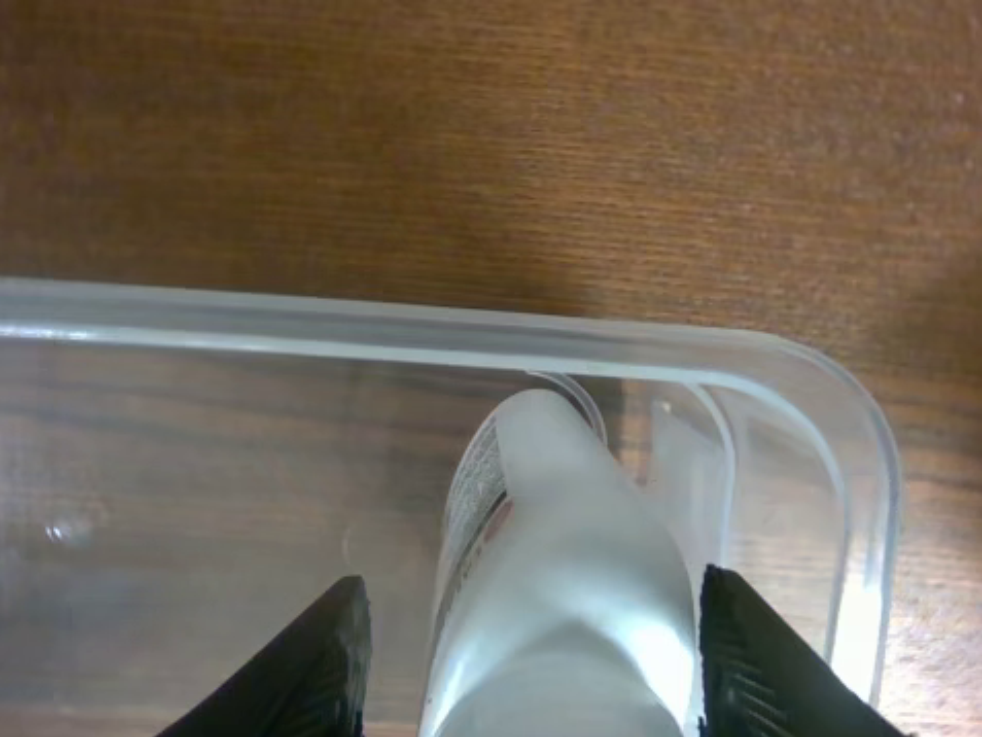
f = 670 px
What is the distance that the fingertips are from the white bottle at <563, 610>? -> The gap is 0.021 m.
